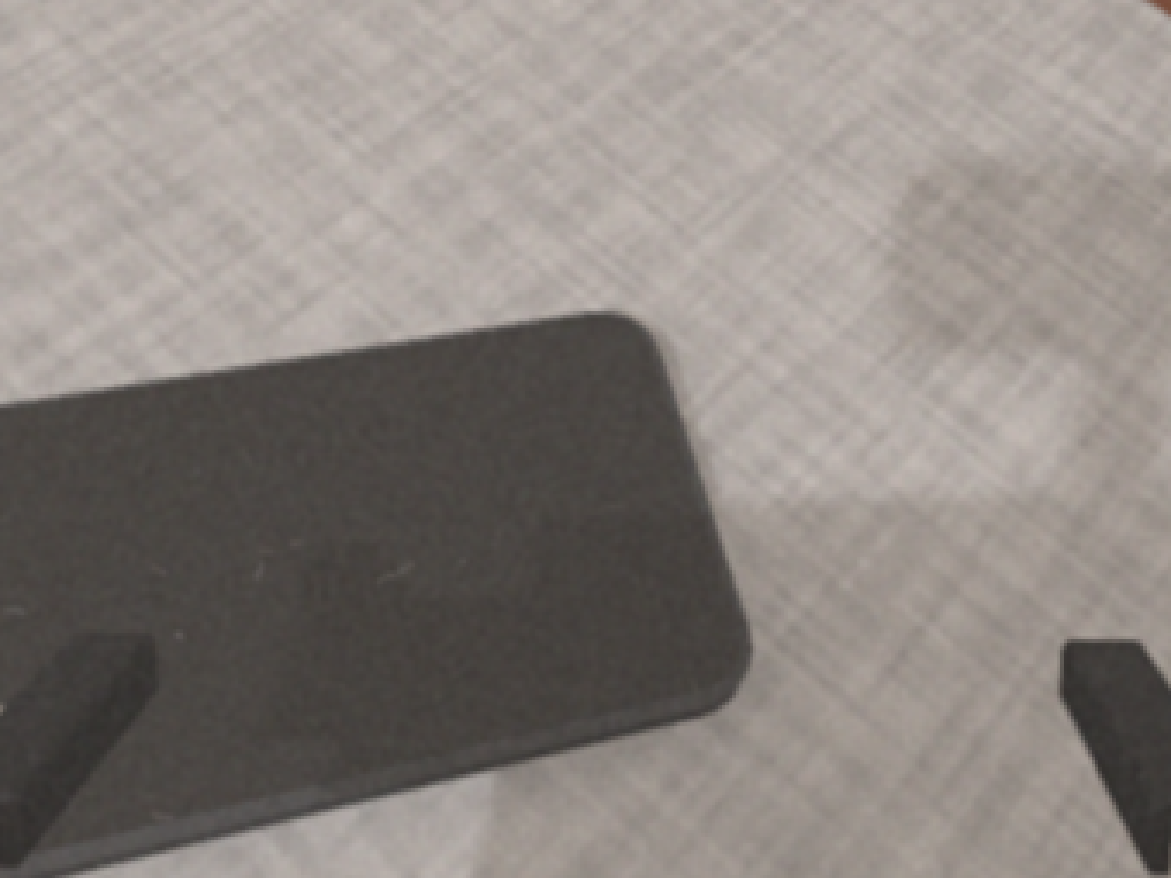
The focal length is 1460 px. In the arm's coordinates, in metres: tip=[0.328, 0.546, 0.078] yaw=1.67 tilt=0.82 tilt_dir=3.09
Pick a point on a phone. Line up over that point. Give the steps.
Phone: pixel (222, 523)
Spot straight below the gripper: (565, 809)
Error right in the image ≈ -0.052 m
Error up in the image ≈ 0.035 m
Image right, in the arm's axes = (cos(yaw), sin(yaw)) = (cos(1.67), sin(1.67)) = (-0.099, 0.995)
Image up, in the arm's axes = (-sin(yaw), cos(yaw)) = (-0.995, -0.099)
Move = error right × image right + error up × image up = -0.052 × (-0.099, 0.995) + 0.035 × (-0.995, -0.099) = (-0.030, -0.055) m
New position = tip + move = (0.328, 0.546) + (-0.030, -0.055) = (0.298, 0.491) m
Length of the move = √((-0.030)² + (-0.055)²) = 0.063 m
Lined up already (within 0.02 m)? 0.063 ≥ 0.02, so no
